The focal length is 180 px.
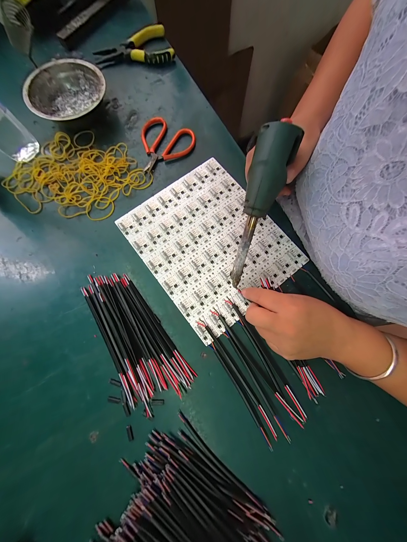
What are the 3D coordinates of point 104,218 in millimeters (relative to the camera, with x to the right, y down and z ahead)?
(-161, -86, 292)

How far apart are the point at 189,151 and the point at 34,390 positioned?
16.66 inches

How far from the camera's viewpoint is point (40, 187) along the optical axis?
11.62 inches

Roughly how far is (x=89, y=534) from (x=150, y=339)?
0.214 meters

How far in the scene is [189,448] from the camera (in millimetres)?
221

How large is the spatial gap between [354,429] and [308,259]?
0.763ft

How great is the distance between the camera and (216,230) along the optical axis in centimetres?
28.7

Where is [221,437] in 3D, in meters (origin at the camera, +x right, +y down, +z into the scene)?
(0.023, 0.211, 0.226)

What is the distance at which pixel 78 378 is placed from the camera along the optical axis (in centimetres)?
23.5

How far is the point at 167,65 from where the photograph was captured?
0.339 m

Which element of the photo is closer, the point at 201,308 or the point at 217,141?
the point at 201,308

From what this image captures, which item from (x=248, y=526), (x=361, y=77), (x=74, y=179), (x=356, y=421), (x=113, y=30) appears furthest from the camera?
(x=113, y=30)

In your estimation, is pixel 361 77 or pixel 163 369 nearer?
pixel 361 77

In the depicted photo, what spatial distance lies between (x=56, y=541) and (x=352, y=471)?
1.171 ft

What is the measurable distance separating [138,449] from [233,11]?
3.392ft

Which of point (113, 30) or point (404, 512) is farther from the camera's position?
point (113, 30)

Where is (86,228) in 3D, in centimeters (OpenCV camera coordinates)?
(-18.9, -6.8, 28.7)

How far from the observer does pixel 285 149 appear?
0.174m

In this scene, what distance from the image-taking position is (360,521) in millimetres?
215

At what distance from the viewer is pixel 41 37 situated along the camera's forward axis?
32.6 centimetres

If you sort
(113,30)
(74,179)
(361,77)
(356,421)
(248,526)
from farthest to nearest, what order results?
1. (113,30)
2. (74,179)
3. (356,421)
4. (248,526)
5. (361,77)

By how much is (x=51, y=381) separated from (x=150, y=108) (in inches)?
18.47

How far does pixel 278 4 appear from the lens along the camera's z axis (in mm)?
561
